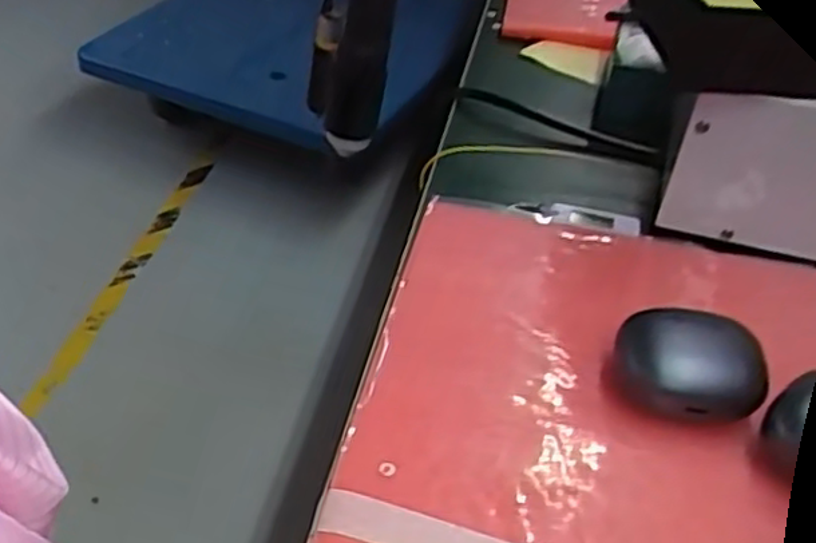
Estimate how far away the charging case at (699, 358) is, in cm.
36.0
